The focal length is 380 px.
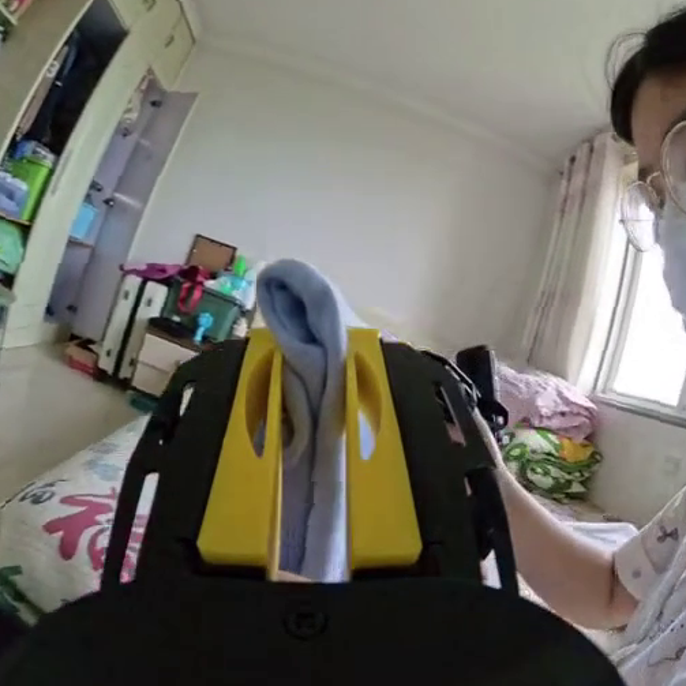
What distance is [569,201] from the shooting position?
397.6 centimetres

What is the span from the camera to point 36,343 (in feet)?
11.099

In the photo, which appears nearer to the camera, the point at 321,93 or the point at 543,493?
the point at 543,493

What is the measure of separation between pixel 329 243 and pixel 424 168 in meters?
1.488

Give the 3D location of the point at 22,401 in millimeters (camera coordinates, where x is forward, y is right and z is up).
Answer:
(2322, -2463, -496)

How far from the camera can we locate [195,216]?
12.924 ft

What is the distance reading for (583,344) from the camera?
3411 mm

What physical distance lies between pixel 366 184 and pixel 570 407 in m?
3.120

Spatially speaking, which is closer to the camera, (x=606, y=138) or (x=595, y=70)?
(x=595, y=70)

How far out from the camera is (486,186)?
436.8 cm

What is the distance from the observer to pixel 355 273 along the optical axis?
425.3cm

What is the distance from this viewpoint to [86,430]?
247.1 cm

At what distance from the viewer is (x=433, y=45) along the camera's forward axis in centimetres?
310.6

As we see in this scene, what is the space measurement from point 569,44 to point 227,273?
4.019m

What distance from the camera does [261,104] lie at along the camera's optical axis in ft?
12.814

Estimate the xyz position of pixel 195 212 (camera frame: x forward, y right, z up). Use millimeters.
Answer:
(3935, -1636, 1454)

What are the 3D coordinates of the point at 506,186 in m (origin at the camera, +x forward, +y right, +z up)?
(4.403, 2.104, 1.947)

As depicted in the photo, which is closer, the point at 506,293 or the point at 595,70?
the point at 595,70

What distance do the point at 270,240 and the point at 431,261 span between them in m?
1.860

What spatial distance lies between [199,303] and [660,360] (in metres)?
4.478

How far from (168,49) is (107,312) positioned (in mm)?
3143
